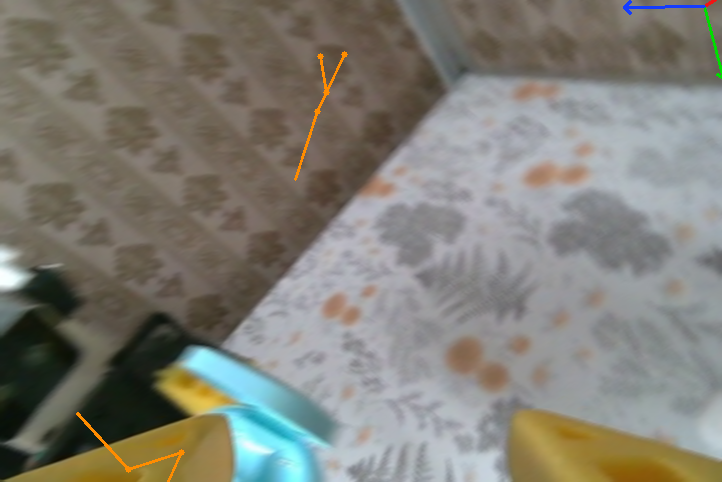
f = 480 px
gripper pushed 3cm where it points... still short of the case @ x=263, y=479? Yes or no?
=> Yes
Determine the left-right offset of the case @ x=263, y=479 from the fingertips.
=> 3.5cm left
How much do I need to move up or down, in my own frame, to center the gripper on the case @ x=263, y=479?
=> 6.7cm down
